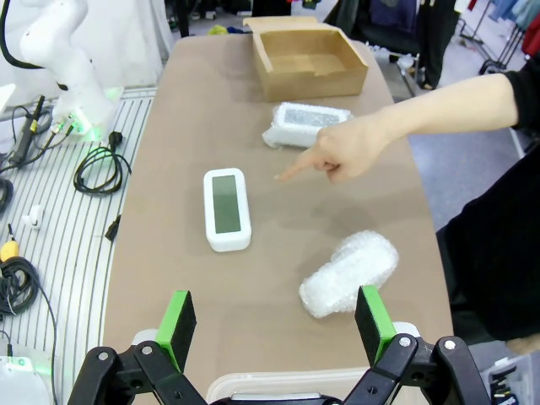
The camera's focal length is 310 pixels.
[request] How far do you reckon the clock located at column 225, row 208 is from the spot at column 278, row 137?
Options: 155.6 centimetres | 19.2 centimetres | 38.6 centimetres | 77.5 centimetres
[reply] 19.2 centimetres
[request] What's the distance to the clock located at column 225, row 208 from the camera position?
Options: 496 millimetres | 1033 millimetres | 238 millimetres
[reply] 496 millimetres
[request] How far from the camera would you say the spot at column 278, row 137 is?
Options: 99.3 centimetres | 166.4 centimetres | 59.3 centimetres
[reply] 59.3 centimetres
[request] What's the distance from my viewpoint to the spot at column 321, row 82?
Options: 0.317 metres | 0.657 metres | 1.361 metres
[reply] 0.657 metres
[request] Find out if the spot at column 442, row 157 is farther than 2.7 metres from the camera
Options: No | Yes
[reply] No
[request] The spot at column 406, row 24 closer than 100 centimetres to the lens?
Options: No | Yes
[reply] No
